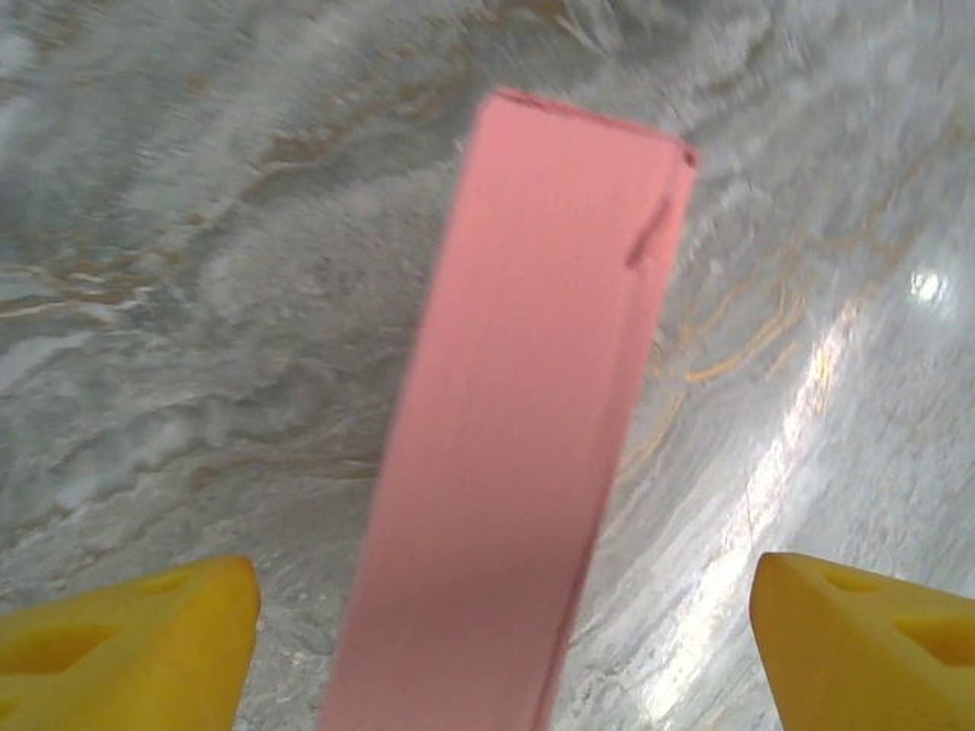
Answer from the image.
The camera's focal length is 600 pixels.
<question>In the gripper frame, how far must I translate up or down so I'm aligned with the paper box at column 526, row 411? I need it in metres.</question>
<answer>up: 0.016 m</answer>
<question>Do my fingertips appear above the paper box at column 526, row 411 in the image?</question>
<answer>no</answer>
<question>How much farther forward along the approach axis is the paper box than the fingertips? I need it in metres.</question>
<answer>0.028 m</answer>
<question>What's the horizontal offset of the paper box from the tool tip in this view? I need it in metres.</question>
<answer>right: 0.004 m</answer>
